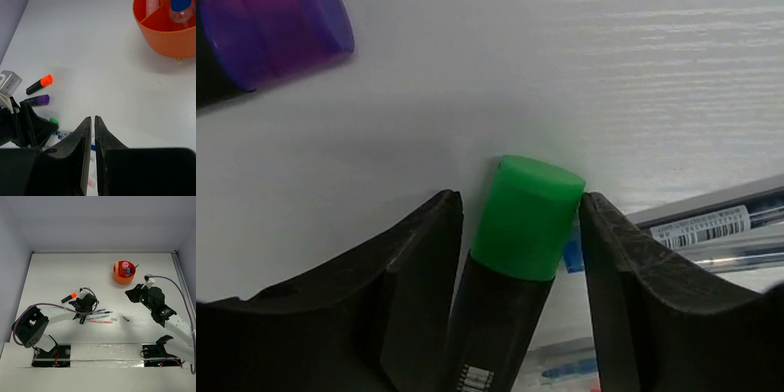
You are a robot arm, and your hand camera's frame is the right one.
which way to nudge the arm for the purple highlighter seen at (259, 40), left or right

Left, I think.

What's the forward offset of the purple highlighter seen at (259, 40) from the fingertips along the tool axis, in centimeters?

The purple highlighter seen at (259, 40) is 1.9cm ahead.

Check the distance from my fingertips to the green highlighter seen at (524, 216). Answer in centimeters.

Something like 1.1cm.

